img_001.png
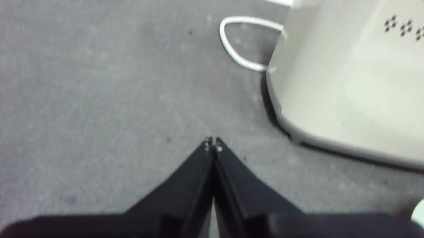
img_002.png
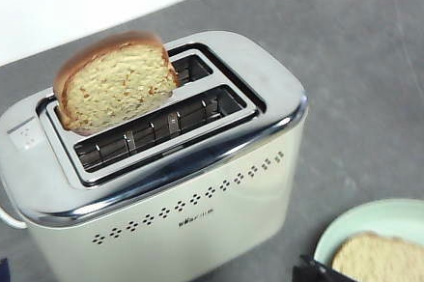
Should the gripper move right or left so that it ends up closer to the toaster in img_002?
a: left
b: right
a

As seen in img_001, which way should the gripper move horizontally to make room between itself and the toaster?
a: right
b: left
b

